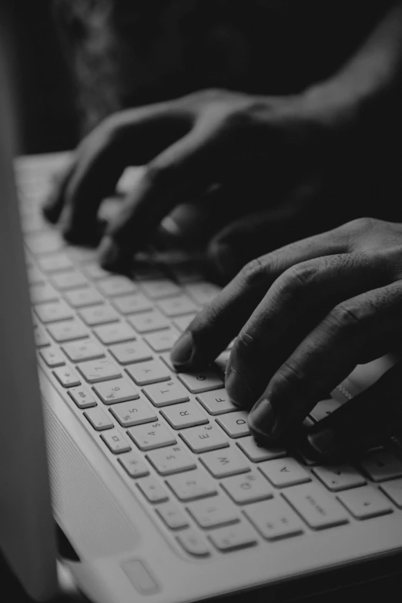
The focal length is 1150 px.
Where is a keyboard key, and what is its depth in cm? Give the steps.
Position in the image: (316, 506)
Opposite edges: (285, 490), (346, 523)
Apparent span = sqrt((346 - 285)^2 + (523 - 490)^2) = 69 px
Actual span ≈ 2.1 cm
Depth = focal length * actual span / apparent span = 1150 * 2.1 / 69 = 35.0 cm
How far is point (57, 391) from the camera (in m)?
0.41
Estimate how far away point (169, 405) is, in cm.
39.9
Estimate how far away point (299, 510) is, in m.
0.35
